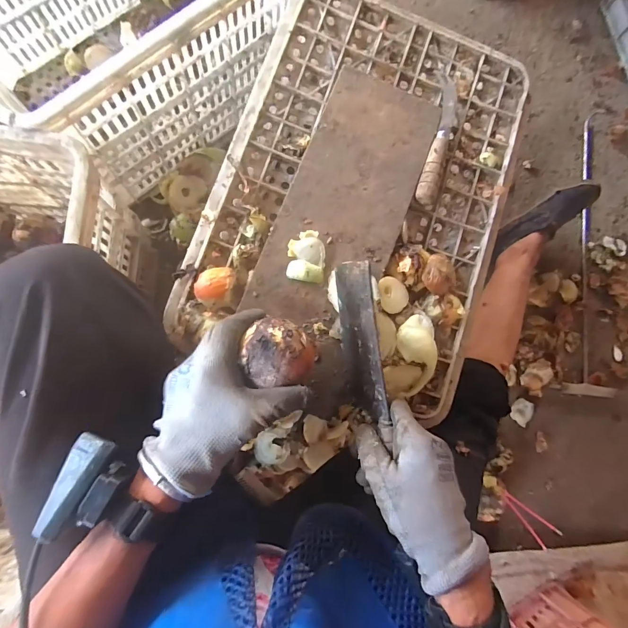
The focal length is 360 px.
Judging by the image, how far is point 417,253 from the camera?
43.3 centimetres

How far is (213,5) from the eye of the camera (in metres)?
0.46

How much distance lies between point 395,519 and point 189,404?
0.18 metres

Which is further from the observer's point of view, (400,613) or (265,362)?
(400,613)

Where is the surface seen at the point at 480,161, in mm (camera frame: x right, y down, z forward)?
(210, -194, 461)

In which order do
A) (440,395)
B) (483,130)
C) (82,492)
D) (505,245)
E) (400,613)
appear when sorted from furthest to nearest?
(505,245) > (483,130) > (440,395) > (400,613) > (82,492)

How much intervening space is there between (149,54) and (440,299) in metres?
0.46

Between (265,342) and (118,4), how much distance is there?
763 mm

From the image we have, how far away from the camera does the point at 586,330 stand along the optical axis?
757mm

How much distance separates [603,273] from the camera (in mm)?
780

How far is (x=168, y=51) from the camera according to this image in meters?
0.46

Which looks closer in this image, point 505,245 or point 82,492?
point 82,492

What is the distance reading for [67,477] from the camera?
0.854 ft

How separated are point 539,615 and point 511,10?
1.23 metres

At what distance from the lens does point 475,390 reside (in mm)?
482

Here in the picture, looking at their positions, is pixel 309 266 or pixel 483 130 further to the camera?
pixel 483 130

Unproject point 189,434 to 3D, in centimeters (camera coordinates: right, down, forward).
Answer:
(-9.6, 9.2, 27.9)

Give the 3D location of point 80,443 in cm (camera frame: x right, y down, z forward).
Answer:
(-17.4, 9.7, 27.2)

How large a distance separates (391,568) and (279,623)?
130mm

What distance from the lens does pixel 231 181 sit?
417 mm

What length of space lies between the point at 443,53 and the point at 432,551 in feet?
1.83

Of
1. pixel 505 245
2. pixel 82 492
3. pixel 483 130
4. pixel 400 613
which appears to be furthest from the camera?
pixel 505 245

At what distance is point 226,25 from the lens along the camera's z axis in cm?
49.3
